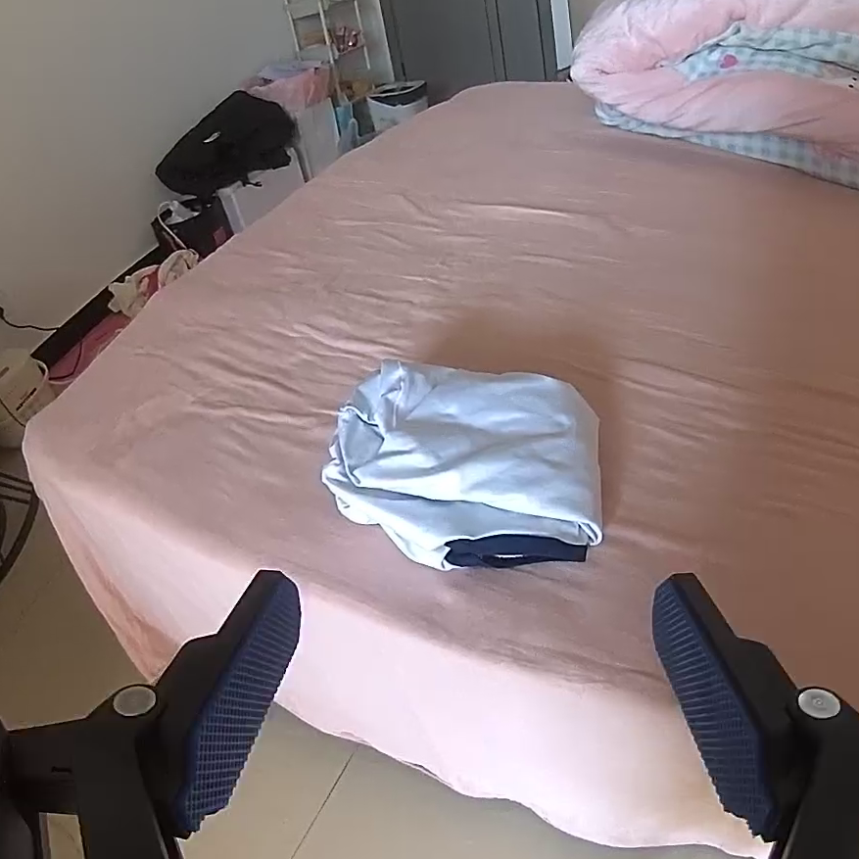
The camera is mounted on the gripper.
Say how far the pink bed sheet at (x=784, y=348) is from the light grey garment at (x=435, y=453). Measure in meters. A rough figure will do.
0.37 meters
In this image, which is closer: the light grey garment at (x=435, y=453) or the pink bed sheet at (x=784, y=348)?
The light grey garment
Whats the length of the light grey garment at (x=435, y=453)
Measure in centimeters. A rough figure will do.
19 centimeters
